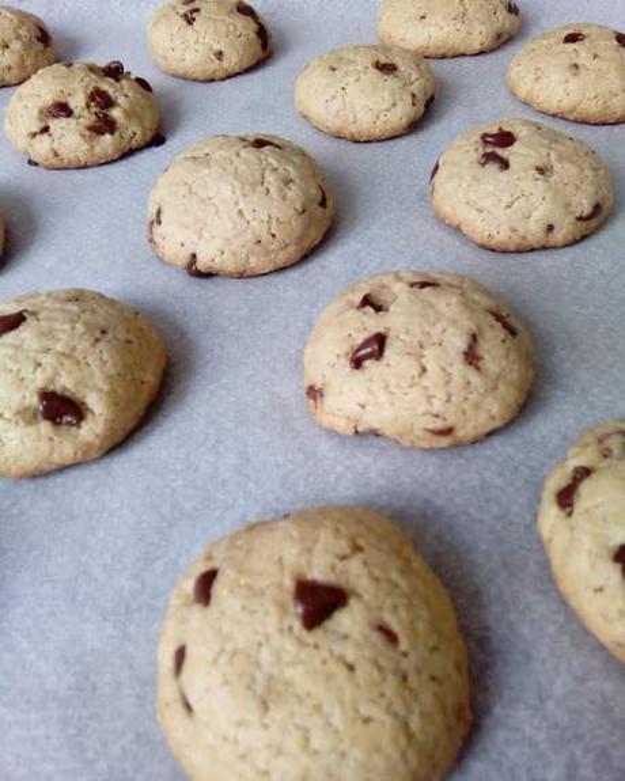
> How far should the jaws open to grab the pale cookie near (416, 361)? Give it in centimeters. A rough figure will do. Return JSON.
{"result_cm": 5}
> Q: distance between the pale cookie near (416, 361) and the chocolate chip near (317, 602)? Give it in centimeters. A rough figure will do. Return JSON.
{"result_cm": 7}
